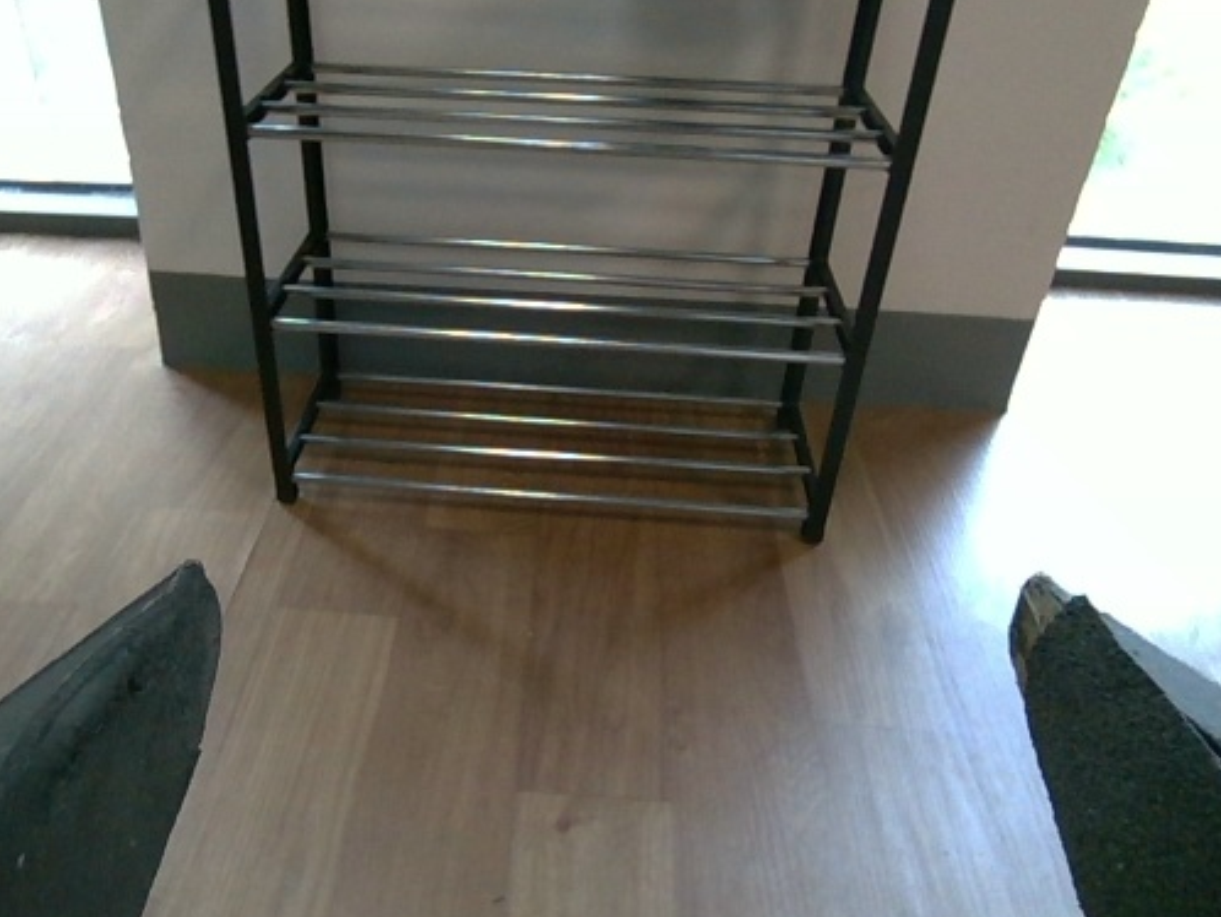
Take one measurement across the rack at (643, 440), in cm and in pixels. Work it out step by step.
Real size ≈ 51.0 cm
Edges: (231, 166), (913, 166)
Apparent size = 913 - 231 = 682 px
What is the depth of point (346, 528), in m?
0.912
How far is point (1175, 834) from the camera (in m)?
0.076
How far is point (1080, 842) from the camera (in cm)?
8.8
